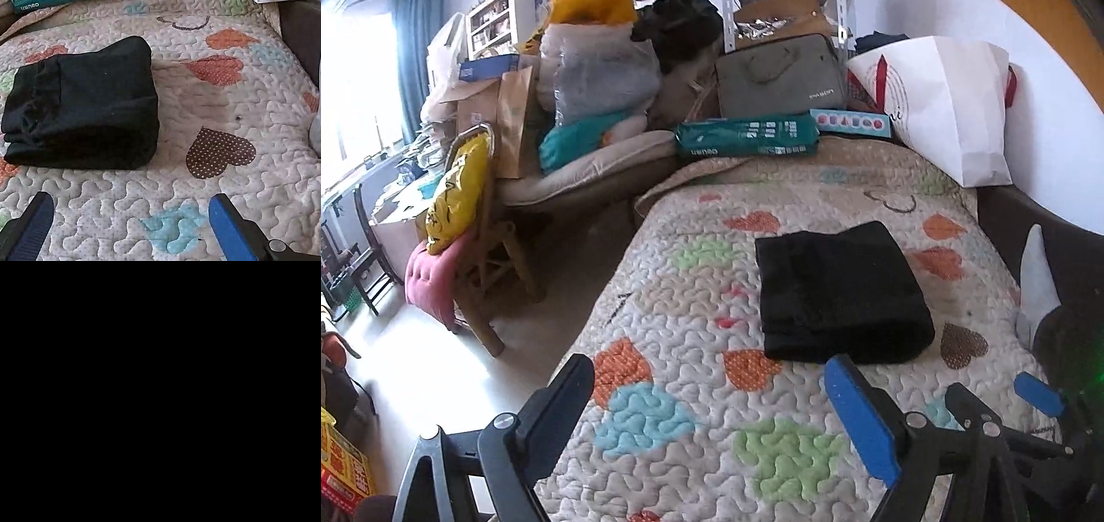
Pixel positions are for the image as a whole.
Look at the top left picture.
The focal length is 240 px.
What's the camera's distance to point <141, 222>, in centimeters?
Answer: 21.0 centimeters
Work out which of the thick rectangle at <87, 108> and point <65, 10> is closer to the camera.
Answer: the thick rectangle at <87, 108>
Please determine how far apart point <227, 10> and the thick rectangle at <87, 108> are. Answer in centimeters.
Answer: 47.5 centimeters
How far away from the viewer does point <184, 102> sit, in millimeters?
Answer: 322 millimeters
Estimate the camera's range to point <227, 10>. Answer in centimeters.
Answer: 54.5 centimeters
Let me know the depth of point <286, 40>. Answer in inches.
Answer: 18.8 inches
